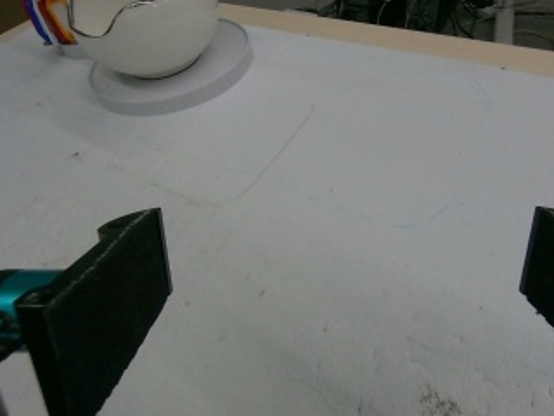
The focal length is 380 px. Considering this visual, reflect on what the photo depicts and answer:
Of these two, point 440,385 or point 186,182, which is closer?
point 440,385

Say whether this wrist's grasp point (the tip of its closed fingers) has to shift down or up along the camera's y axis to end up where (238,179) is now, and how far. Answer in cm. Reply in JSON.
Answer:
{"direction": "up", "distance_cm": 2.8}

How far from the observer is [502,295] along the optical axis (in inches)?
7.60

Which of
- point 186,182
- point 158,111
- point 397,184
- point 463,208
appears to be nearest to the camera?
point 463,208

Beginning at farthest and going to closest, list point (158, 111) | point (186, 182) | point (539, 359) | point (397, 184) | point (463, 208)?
point (158, 111) > point (186, 182) > point (397, 184) > point (463, 208) > point (539, 359)

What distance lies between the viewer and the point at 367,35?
1.288 feet

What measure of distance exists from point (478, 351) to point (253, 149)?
206 millimetres

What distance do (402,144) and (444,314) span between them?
133 millimetres

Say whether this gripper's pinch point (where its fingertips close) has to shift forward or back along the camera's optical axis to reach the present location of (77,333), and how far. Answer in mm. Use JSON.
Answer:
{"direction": "back", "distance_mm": 48}

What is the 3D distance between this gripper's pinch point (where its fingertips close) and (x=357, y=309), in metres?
0.108

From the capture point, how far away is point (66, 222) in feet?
0.932

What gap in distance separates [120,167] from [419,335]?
0.839 feet

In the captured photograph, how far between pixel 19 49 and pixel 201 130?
1.118 ft

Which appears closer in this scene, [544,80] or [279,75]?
[544,80]

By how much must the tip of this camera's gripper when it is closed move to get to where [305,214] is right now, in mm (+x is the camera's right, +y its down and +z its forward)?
(2, -2, 139)

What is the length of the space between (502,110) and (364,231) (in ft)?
0.525

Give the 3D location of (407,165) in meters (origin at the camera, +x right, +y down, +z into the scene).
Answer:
(0.093, -0.030, 0.262)

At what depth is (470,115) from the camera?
0.285 metres

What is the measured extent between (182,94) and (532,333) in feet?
1.041

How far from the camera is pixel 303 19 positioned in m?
0.441

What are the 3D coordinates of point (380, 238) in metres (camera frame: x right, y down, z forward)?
(0.064, 0.019, 0.229)

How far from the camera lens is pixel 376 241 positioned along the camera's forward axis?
22.8 centimetres

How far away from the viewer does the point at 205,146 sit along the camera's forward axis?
1.028 ft

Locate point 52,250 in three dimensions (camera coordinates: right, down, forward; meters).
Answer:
(-0.153, 0.029, 0.269)

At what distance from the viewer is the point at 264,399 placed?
18.4cm

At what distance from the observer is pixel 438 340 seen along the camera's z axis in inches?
7.30

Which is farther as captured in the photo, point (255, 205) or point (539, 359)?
point (255, 205)
